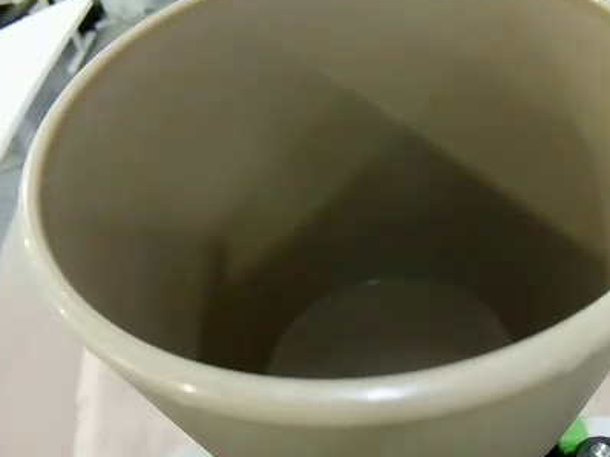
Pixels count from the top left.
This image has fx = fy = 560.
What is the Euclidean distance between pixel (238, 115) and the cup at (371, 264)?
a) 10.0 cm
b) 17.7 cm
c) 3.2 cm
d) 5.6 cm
d) 5.6 cm

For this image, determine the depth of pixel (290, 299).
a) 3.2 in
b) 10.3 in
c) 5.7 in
c) 5.7 in

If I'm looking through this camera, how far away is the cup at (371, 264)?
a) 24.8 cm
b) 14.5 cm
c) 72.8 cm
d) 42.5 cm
b) 14.5 cm

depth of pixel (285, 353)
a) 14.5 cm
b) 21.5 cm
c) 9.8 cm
a) 14.5 cm

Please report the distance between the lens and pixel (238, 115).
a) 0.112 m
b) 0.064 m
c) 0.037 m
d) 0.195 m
a) 0.112 m

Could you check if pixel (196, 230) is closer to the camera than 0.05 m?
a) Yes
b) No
b) No

